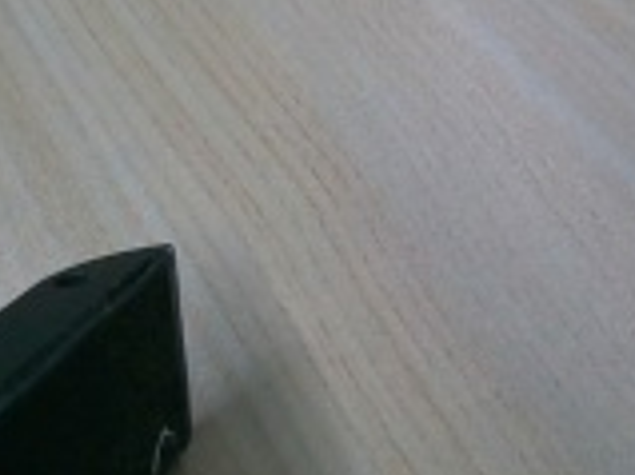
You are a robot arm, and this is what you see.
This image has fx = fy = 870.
The actual distance between the surface at <429, 317> and the surface at <341, 245> is close to 0.6 inches.
Of the pair the surface at <369, 73> and the surface at <589, 297>, the one farther out is the surface at <369, 73>.
Between the surface at <589, 297> and the surface at <209, 337>, the distance is 1.8 inches.
The distance between the lens and the surface at <253, 473> is 4.0 inches.
Looking through the camera, the surface at <209, 337> is about 4.3 inches away.
The picture puts the surface at <477, 261> at a depth of 4.2 inches.
The surface at <429, 317> appears at a camera distance of 4.1 inches.
